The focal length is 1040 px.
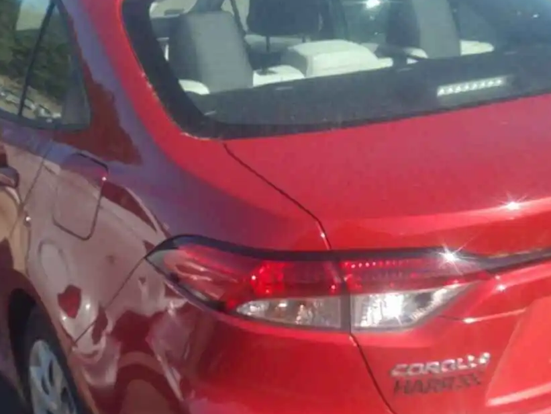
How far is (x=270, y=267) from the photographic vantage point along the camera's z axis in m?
2.04

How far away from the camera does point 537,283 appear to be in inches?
83.3

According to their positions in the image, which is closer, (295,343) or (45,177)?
(295,343)

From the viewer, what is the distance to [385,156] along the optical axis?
2.27m

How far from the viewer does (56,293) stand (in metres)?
2.73

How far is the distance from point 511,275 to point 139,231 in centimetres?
81

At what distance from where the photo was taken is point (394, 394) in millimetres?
2071

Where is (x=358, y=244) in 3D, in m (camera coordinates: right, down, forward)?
(0.16, 0.07, 2.01)

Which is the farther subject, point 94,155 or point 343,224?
point 94,155

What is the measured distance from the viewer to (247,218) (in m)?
2.08

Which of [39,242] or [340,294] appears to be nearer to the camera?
[340,294]

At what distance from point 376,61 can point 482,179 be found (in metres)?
0.90

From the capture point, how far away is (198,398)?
2.14m

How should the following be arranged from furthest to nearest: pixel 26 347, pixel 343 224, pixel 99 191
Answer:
pixel 26 347 → pixel 99 191 → pixel 343 224

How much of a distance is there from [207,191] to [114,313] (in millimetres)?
415

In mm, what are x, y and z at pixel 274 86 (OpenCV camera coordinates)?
(-3, -304, 2656)

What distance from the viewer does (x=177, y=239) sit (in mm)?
2198

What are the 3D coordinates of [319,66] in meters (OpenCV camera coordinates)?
(0.12, -0.39, 2.94)

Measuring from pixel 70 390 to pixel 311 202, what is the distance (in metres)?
1.06

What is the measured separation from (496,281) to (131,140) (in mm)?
927

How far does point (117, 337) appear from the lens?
2.39 m

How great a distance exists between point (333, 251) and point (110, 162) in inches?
29.1

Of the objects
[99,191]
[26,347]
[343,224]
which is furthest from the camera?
[26,347]
